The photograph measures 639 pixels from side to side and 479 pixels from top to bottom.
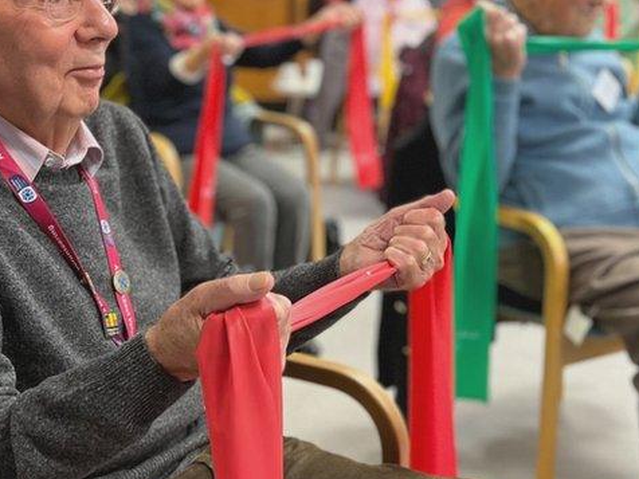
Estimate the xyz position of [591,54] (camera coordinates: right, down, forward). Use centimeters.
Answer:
(64, -44, 226)

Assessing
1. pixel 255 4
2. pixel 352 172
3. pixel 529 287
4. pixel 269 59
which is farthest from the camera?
pixel 255 4

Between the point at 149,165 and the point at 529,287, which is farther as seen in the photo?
the point at 529,287

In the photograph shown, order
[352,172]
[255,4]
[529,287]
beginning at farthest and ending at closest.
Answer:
1. [255,4]
2. [352,172]
3. [529,287]

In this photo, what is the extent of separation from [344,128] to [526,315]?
4.32 meters

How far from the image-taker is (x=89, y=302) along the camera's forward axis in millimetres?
1169

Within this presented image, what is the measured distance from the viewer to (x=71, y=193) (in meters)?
1.21

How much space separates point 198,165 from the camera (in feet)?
9.44

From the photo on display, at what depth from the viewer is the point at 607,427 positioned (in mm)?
2604

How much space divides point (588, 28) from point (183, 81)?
1.35 m

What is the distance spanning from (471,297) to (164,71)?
4.69ft

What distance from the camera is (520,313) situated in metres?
2.18

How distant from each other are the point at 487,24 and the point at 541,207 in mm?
428

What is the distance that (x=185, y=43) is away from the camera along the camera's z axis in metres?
3.12

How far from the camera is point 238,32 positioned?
3.40 meters

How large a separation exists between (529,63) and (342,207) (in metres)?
2.73

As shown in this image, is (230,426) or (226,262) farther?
(226,262)

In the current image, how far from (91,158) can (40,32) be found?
179 mm

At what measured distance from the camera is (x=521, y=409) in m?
2.72

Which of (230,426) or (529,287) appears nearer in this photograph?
(230,426)

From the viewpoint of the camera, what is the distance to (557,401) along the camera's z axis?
2.06 m

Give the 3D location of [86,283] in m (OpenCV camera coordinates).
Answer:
(-0.28, 0.05, 1.17)

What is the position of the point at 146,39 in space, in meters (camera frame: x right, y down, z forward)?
(-0.54, -0.62, 3.06)
